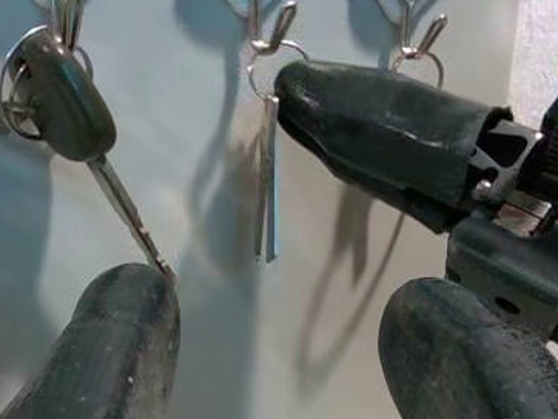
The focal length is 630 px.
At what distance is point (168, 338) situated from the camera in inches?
3.63

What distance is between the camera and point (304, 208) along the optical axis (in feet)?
0.745

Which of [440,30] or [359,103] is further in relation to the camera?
[440,30]

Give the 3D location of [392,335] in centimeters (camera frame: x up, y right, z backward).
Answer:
(-2.0, 1.8, -10.1)

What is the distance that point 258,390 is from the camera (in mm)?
237

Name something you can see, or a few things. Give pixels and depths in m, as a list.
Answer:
- keys (265, 187): 0.204 m

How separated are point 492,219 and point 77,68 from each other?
10.4cm

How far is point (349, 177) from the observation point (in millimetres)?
175

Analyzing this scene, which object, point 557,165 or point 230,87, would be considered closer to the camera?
point 557,165

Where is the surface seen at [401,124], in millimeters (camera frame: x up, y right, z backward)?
(21, 30, -161)

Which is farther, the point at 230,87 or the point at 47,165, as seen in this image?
the point at 230,87

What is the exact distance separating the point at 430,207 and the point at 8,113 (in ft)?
0.369

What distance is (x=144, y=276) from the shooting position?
0.092 meters

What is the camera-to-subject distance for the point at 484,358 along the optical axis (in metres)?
0.075

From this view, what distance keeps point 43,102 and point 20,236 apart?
4.4cm

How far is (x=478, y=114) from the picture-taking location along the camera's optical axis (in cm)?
15.5

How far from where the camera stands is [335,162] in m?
0.175

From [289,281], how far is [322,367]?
1.75 inches
